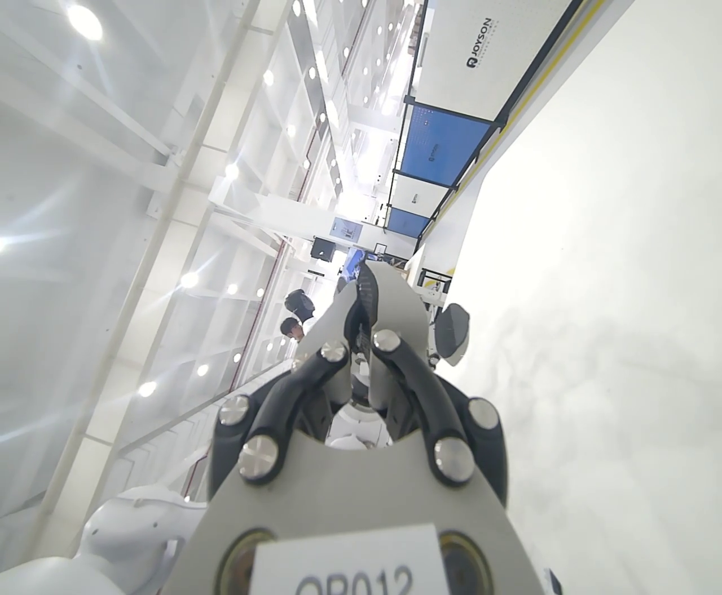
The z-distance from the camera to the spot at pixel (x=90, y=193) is 265 cm.
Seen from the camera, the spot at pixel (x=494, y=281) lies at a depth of 43 cm.
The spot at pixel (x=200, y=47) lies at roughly 321 cm from the camera.
